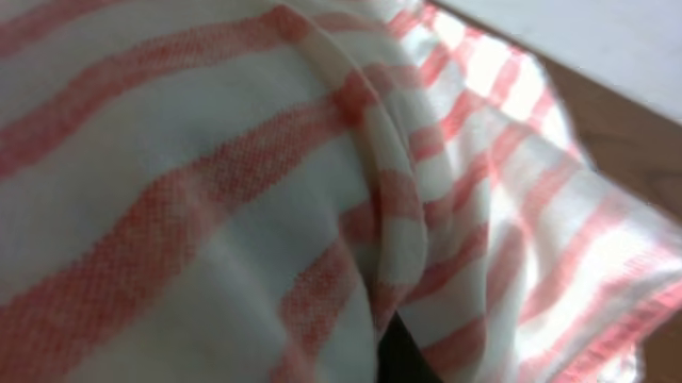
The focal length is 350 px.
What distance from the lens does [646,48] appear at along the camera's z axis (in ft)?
1.281

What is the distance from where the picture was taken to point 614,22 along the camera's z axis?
375 mm

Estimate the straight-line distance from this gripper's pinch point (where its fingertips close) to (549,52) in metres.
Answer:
0.479

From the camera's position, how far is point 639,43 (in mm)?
386

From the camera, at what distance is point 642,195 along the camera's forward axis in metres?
0.439

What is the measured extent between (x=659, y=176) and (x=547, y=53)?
8.73 inches

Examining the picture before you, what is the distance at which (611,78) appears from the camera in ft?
1.448

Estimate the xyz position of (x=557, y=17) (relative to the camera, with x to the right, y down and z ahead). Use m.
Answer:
(0.243, -0.199, 0.389)

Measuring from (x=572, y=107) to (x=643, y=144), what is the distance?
115 millimetres

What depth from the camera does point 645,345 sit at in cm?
39.2

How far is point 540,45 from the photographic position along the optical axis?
430mm

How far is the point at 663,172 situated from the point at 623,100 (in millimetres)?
109

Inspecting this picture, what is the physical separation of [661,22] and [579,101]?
0.109 m

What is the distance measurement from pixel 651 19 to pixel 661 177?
21.1cm

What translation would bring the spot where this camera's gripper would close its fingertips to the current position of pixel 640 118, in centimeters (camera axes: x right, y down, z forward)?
(40.5, -13.4, 37.2)

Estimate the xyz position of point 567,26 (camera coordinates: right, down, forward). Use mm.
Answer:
(257, -192, 395)

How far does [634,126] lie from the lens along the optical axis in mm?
462

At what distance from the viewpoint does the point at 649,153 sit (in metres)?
0.457

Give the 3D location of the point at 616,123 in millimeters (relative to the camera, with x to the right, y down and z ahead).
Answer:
(361, -91, 455)

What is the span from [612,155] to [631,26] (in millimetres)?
154
